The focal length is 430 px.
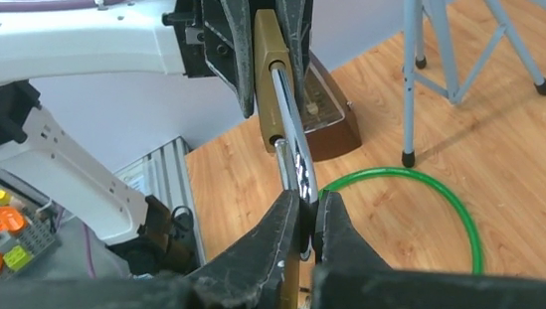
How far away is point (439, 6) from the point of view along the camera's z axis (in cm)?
51.0

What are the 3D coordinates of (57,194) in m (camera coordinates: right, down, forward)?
(-0.245, 0.045, 0.518)

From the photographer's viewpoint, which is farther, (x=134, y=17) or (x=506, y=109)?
(x=506, y=109)

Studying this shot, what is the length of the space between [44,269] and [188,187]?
31.0 centimetres

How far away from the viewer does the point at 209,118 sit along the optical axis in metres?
0.902

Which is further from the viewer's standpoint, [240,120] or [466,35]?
[240,120]

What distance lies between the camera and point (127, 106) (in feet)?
2.753

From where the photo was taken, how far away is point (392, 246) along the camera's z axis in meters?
0.558

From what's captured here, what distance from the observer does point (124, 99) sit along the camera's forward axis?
2.714 ft

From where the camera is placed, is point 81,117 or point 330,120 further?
point 81,117

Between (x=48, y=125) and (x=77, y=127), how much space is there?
375mm

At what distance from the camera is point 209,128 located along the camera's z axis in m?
0.917

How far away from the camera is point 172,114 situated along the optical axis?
87.6cm

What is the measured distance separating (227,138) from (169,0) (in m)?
0.498

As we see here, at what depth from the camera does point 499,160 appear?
560mm

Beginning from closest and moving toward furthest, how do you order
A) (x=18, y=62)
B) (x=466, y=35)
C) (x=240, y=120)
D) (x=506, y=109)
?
(x=18, y=62)
(x=506, y=109)
(x=466, y=35)
(x=240, y=120)

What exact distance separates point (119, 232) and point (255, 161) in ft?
0.910

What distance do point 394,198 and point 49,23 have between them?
458 mm

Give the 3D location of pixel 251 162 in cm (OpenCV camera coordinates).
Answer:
(-3.7, 1.4, 77.9)

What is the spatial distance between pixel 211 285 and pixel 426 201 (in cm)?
55.3

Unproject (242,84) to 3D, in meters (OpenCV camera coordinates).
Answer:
(-0.014, -0.033, 0.207)

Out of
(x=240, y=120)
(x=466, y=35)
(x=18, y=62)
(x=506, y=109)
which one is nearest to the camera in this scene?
(x=18, y=62)

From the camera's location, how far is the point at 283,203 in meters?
0.127
